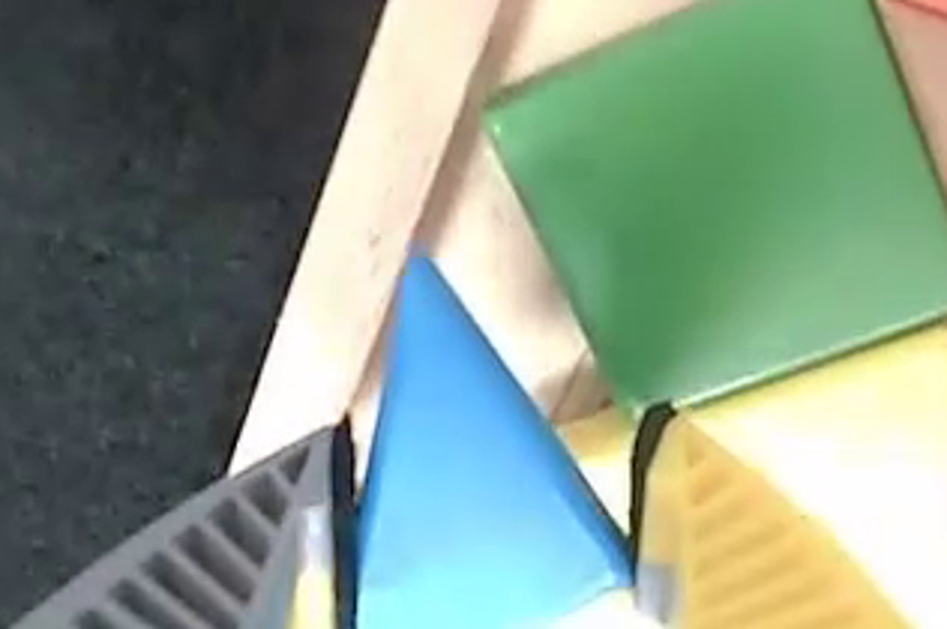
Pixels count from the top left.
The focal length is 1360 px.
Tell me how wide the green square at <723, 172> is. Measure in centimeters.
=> 3.5 cm
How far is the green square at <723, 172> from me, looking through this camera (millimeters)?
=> 124 mm
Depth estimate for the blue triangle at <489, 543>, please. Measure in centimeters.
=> 11.3 cm
